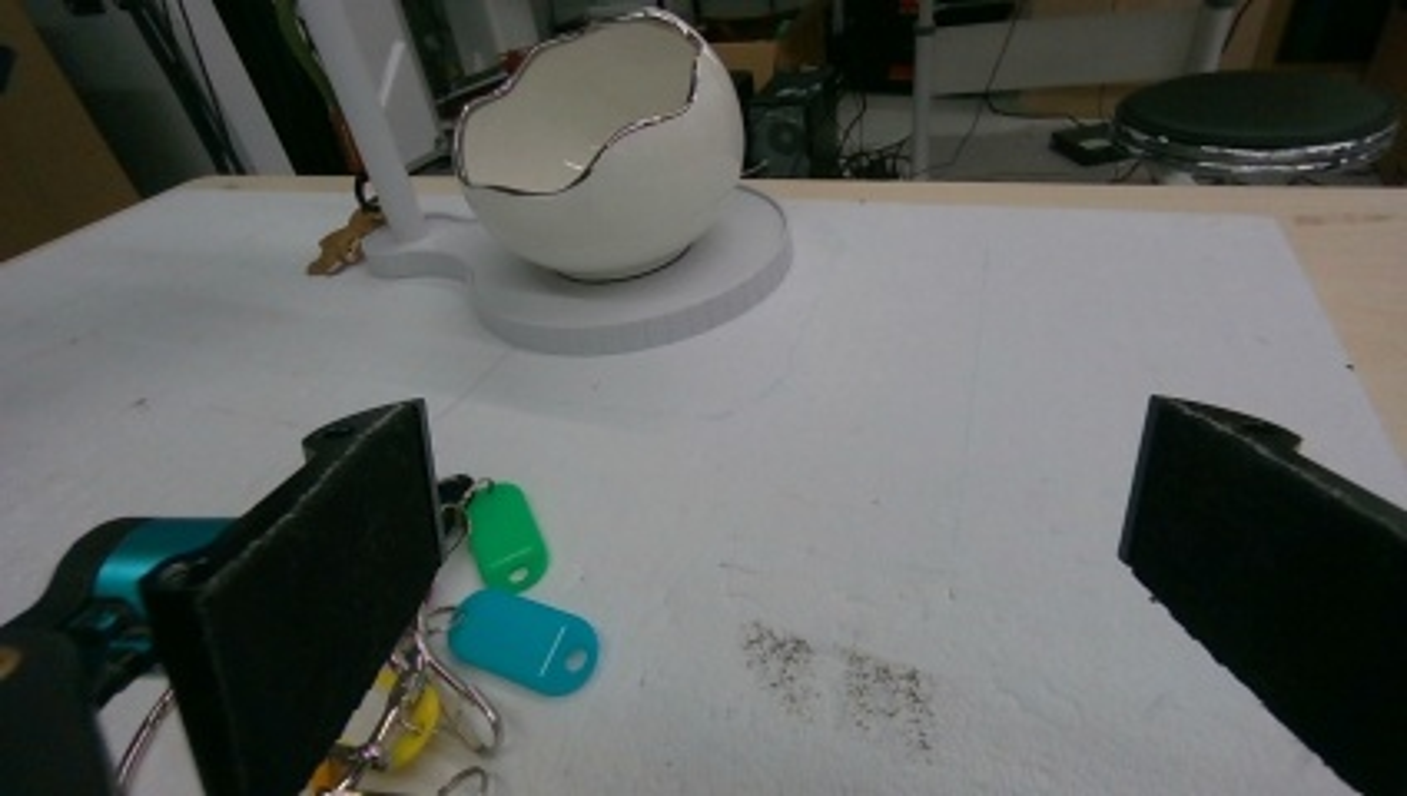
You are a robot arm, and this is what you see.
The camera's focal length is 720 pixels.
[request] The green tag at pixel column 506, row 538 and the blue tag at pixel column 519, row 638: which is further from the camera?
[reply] The green tag
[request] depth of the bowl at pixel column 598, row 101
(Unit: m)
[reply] Approximately 0.372 m
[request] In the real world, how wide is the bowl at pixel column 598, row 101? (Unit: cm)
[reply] Approximately 12.4 cm
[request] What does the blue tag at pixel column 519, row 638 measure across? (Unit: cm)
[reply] Approximately 2.0 cm
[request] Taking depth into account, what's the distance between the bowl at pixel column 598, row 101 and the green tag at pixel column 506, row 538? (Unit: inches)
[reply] Approximately 9.6 in
